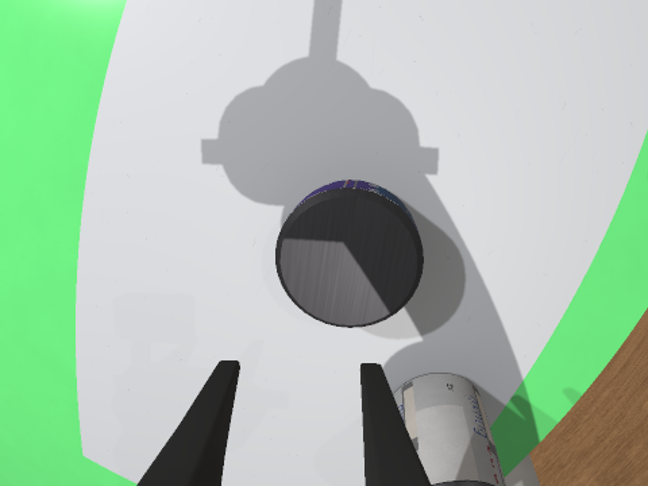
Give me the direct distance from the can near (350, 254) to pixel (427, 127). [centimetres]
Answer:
~8.8 centimeters
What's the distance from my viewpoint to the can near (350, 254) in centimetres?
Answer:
Maybe 22.6 centimeters.
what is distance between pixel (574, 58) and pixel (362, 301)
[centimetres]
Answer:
20.2 centimeters
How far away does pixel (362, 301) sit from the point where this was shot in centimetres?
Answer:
23.4 centimeters or so.
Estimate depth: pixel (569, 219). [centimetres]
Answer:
Maybe 23.7 centimeters.
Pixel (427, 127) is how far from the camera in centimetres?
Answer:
Looks like 23.2 centimeters.
